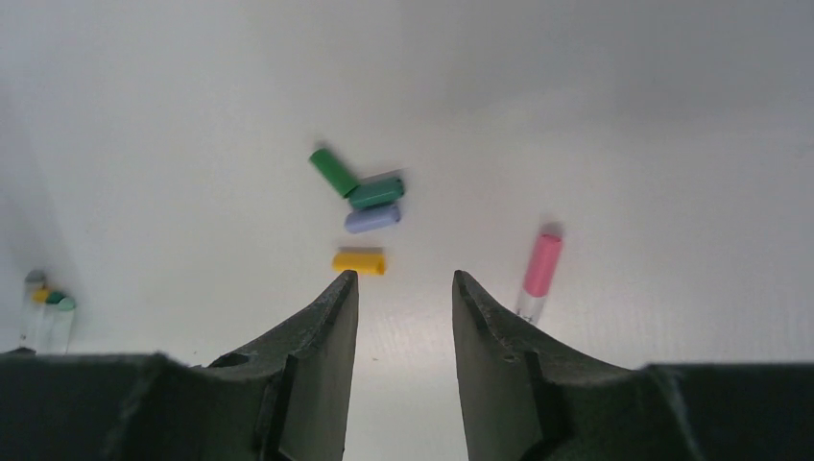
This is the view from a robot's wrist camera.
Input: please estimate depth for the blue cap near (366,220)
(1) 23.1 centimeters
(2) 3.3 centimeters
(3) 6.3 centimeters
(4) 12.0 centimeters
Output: (1) 23.1 centimeters
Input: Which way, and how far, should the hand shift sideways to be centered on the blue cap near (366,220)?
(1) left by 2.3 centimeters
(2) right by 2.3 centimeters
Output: (1) left by 2.3 centimeters
